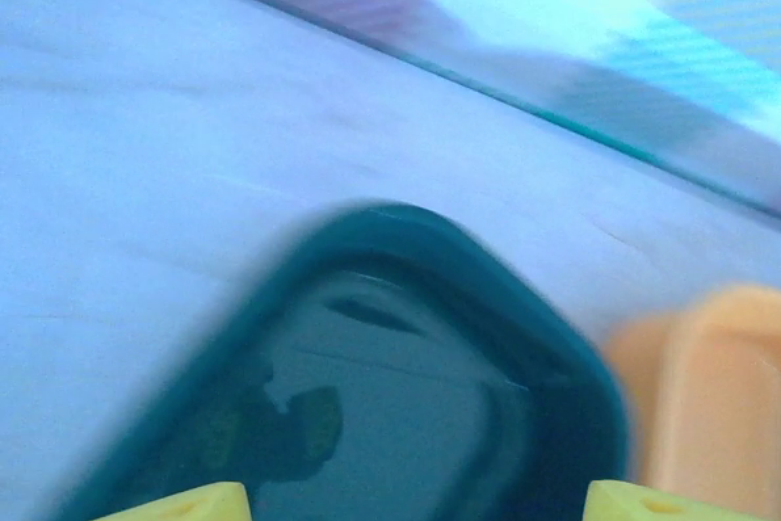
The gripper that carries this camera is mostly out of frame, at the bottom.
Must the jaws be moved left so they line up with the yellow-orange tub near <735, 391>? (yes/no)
no
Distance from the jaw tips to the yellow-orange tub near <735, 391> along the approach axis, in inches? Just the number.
7.2
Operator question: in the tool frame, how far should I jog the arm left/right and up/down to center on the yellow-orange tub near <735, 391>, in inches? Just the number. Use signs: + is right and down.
[7.5, 4.0]
